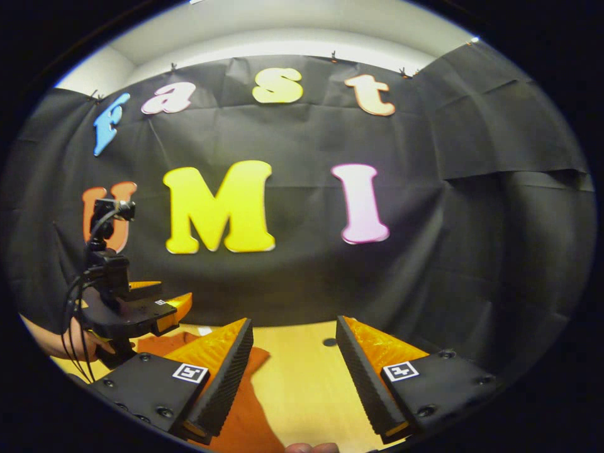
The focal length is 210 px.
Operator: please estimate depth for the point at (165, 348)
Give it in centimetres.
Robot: ~39.4 centimetres.
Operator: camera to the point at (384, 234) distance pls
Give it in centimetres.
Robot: ~67.3 centimetres.
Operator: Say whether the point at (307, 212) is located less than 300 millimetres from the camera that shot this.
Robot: Nope.
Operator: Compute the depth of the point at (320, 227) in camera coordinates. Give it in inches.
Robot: ~25.2 inches.
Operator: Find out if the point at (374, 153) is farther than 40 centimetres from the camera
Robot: Yep.
